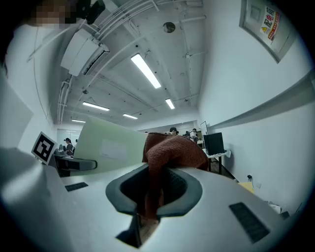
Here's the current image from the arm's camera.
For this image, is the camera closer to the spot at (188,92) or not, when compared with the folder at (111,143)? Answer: No
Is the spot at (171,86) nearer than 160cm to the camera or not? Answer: No
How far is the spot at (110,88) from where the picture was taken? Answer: Around 279cm
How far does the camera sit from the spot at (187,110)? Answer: Around 469cm
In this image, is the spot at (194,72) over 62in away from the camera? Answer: Yes
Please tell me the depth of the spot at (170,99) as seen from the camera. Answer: Around 299cm
